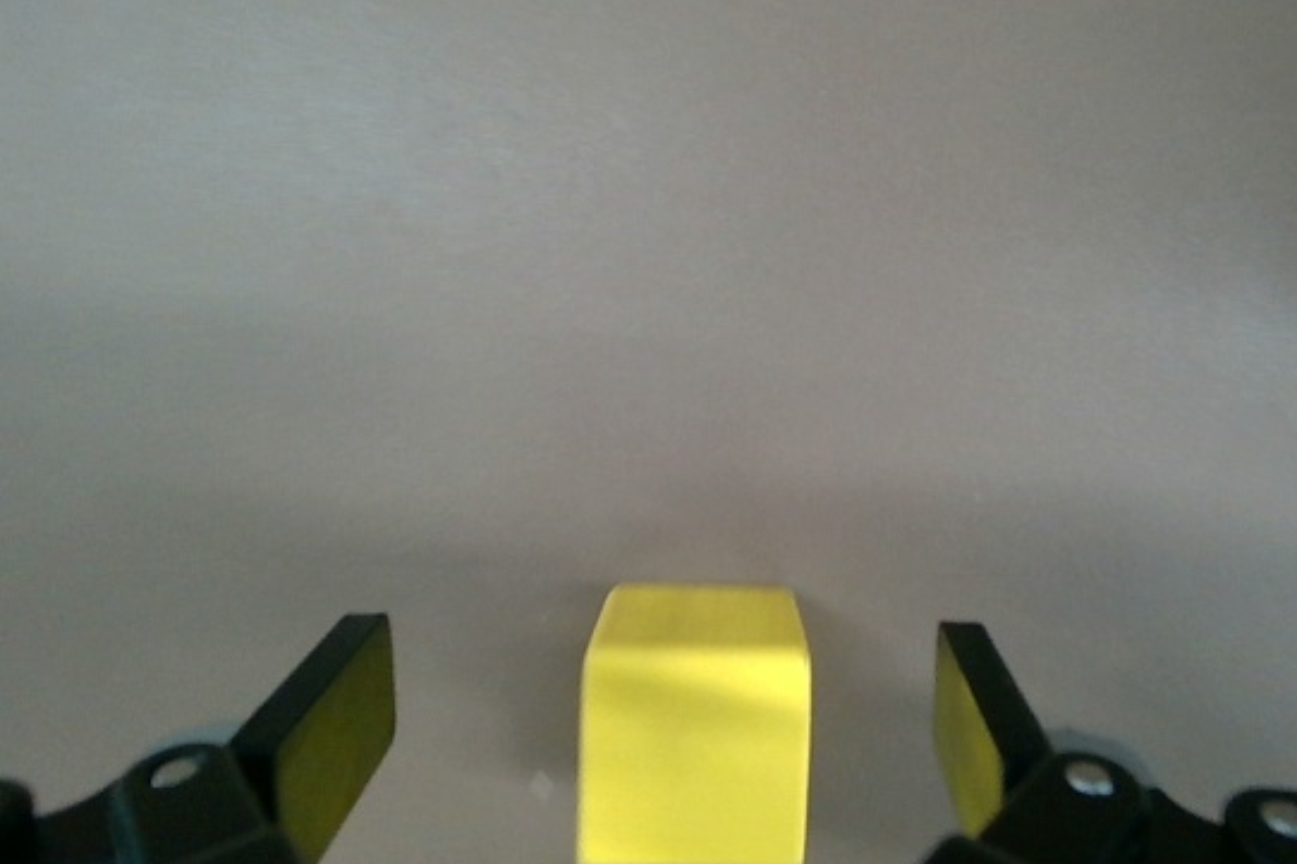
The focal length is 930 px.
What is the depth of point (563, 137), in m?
0.251
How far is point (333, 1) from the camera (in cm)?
25.1
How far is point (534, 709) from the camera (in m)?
0.250
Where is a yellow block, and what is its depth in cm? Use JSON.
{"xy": [692, 726], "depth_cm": 19.4}
